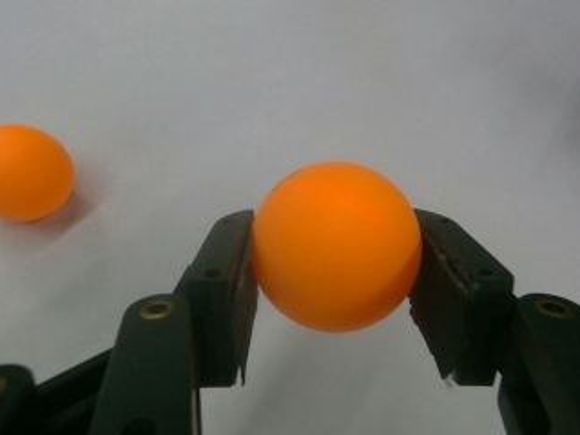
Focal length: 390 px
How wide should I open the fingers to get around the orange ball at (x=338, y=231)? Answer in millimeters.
33 mm.
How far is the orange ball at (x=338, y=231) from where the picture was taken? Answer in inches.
2.6 in.
